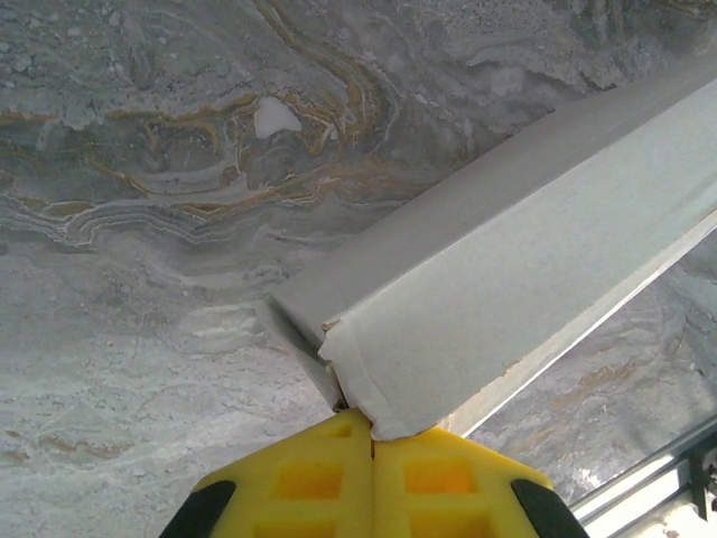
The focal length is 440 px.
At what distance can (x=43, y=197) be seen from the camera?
0.174 metres

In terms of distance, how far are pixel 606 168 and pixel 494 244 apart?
4.1cm

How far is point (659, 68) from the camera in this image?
0.284m

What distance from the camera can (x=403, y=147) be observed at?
22.7 centimetres

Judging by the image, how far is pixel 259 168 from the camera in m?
0.203

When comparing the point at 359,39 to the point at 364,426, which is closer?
the point at 364,426

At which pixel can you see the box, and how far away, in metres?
(504,291), 0.095 metres

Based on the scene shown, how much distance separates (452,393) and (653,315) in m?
0.301

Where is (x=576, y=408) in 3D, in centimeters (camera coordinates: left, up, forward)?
(-14.5, -9.5, 29.8)

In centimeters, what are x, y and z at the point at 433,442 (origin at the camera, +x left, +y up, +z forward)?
(-1.2, -2.9, 7.4)

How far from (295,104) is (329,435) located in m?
0.168

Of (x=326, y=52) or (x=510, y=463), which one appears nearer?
(x=510, y=463)

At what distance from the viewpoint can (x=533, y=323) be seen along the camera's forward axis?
92 millimetres

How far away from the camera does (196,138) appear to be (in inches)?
7.55

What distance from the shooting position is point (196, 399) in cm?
20.6

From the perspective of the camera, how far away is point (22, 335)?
0.178 meters

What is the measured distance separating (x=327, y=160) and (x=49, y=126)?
11.5 cm

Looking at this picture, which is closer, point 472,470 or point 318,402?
point 472,470
